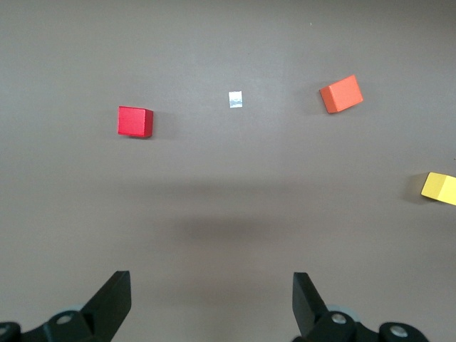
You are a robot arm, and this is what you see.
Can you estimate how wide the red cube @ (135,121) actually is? 2.4 inches
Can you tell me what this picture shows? A red block, an orange block, a yellow block and a small pale square sit spread out on a plain grey surface, with two black gripper fingers reaching in from the bottom.
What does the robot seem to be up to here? It seems to be getting ready to pick up or move one of the blocks.
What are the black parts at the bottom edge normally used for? They are gripper fingers, normally used for grasping and holding objects.
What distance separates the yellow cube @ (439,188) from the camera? 20.6 inches
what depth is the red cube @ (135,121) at 19.1 inches
